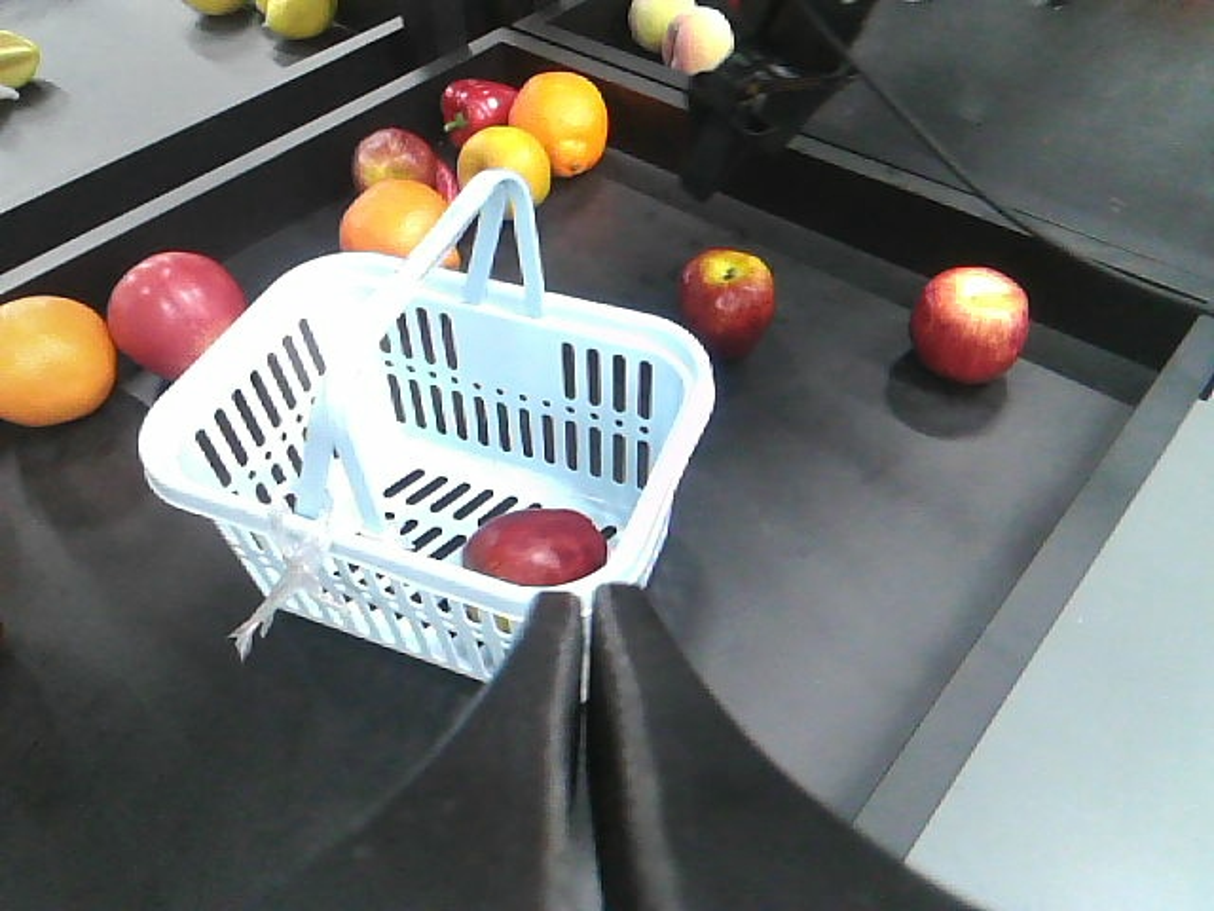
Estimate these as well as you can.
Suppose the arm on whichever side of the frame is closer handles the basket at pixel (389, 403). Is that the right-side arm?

no

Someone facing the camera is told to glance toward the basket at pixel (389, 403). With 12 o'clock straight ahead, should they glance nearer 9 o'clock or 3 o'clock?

3 o'clock

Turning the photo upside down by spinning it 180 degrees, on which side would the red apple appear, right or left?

left

